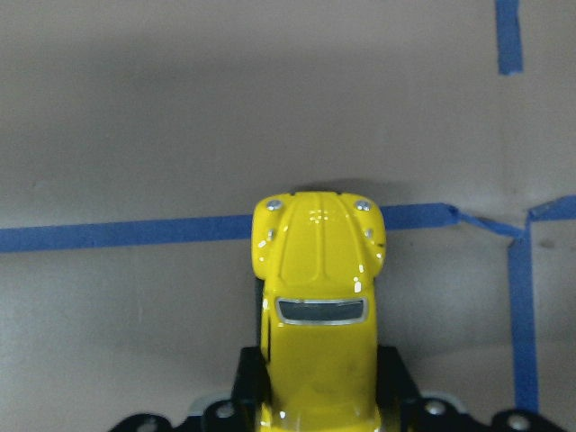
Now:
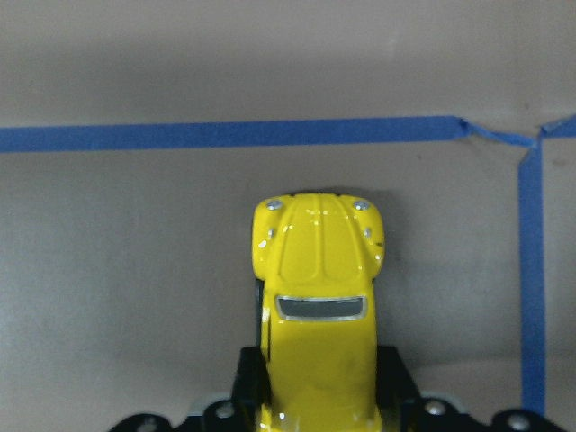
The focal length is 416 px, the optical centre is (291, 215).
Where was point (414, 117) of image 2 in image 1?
[406, 205]
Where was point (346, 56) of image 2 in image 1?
[339, 148]
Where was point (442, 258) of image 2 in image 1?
[437, 340]
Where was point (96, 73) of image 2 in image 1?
[98, 172]
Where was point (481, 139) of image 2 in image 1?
[471, 225]
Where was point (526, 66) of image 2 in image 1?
[512, 152]
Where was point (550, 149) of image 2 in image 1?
[538, 232]
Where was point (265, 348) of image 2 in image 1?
on the gripper
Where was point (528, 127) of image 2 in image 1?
[516, 212]
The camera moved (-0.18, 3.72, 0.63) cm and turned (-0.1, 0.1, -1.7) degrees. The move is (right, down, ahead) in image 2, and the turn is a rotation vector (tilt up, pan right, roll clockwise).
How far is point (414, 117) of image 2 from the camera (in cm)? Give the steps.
In image 1: (406, 205)
Lens distortion: small
Corrected for the turn = (406, 205) rotated by (0.1, -0.1, 1.7) degrees = (405, 208)
Disparity in y = 208 - 117 = 91 px
Pixels from centre = 208 - 215 = -7 px
Depth = (focal length · move down - pixels from centre · move ahead) / disparity = (416 · 3.72 - (-7) · 0.63) / 91 = (1547.52 - (-4.41)) / 91 = 1551.93 / 91 = 17.1 cm
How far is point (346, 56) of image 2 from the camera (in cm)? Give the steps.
In image 1: (339, 148)
Lens distortion: small
Corrected for the turn = (339, 148) rotated by (0.1, -0.1, 1.7) degrees = (340, 149)
Disparity in y = 149 - 56 = 93 px
Pixels from centre = 149 - 215 = -66 px
Depth = (focal length · move down - pixels from centre · move ahead) / disparity = (416 · 3.72 - (-66) · 0.63) / 93 = (1547.52 - (-41.58)) / 93 = 1589.1 / 93 = 17.1 cm
